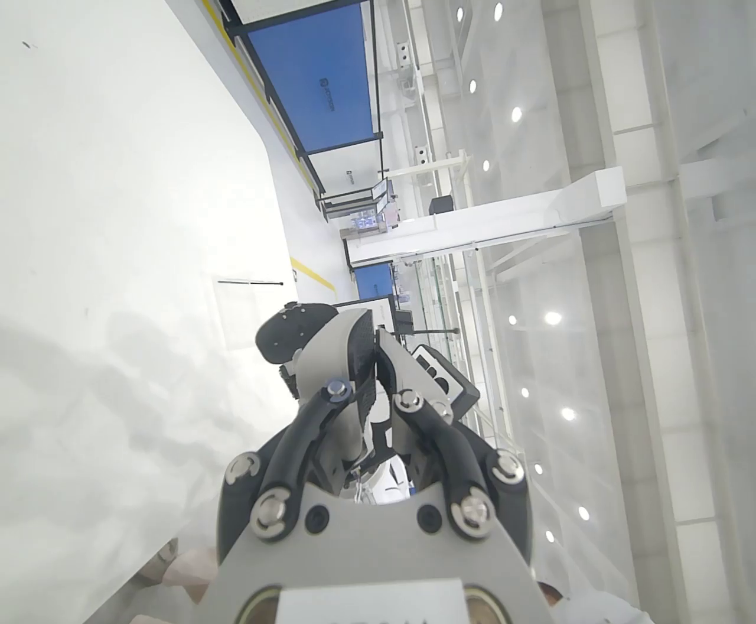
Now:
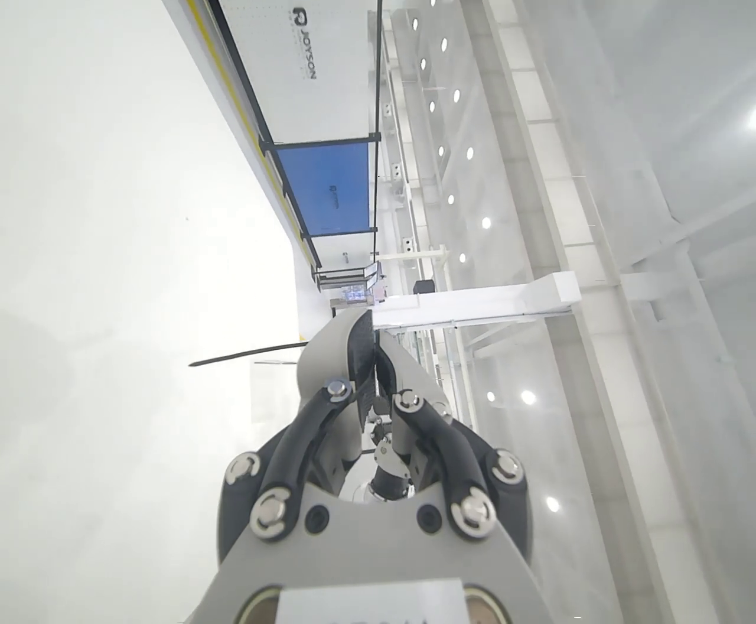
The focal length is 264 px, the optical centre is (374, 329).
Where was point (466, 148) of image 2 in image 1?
[493, 5]
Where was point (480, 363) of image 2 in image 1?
[503, 287]
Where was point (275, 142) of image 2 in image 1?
[243, 20]
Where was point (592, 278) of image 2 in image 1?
[643, 174]
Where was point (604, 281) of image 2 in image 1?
[658, 176]
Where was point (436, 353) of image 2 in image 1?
[456, 279]
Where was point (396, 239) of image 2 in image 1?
[408, 148]
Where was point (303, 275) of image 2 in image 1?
[306, 204]
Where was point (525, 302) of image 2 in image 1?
[558, 212]
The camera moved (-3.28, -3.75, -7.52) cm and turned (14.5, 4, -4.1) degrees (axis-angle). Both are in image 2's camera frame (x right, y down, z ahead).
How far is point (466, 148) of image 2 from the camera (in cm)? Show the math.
Match in image 1: (493, 5)
Lens distortion: too large to triangulate
Estimated depth ≈ 454.2 cm
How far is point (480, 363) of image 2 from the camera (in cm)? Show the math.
Match in image 1: (503, 287)
Lens distortion: small
With the camera's turn undone = (503, 287) rotated by (-14.5, -4, 4.1) degrees = (481, 363)
Parallax in x = 481 − 480 = 1 px, too small to triangulate
Estimated depth ≈ 475.8 cm
